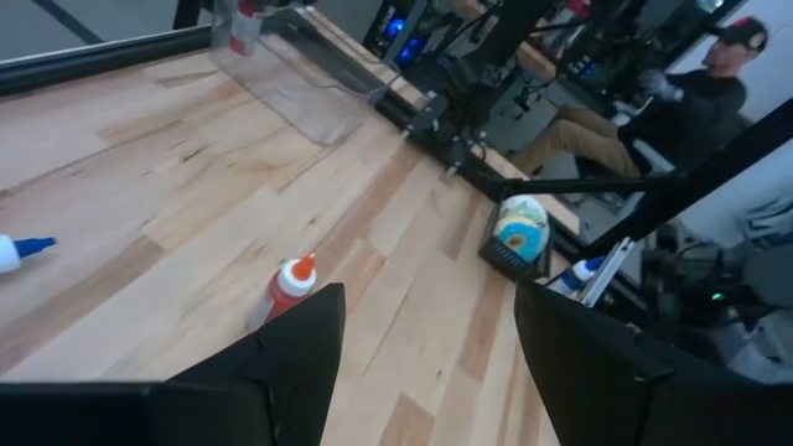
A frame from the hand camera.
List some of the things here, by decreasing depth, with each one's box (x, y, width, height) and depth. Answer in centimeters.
1. clear plastic bin: [211, 0, 188, 146]; 66.3 cm
2. tape roll: [499, 195, 51, 55]; 65.8 cm
3. black plastic basket: [478, 202, 76, 79]; 61.6 cm
4. tape roll: [494, 216, 52, 45]; 61.0 cm
5. white bottle blue cap: [548, 256, 57, 40]; 59.0 cm
6. red bottle white cap: [278, 254, 39, 43]; 31.9 cm
7. red glue bottle: [248, 254, 69, 78]; 31.9 cm

